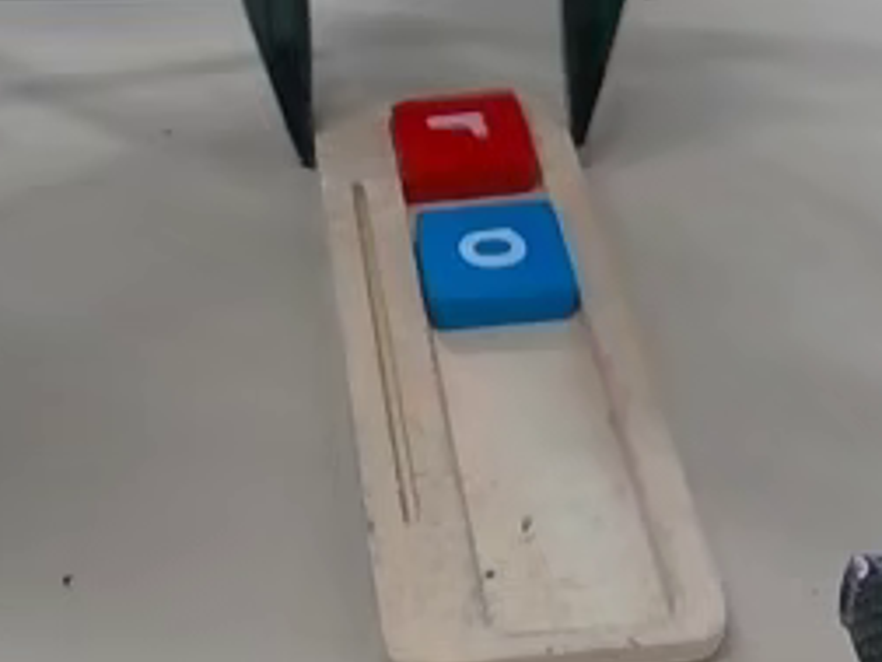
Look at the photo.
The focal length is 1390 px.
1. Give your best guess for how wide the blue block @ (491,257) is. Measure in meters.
0.032 m.
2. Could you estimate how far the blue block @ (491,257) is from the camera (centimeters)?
30.0 cm.
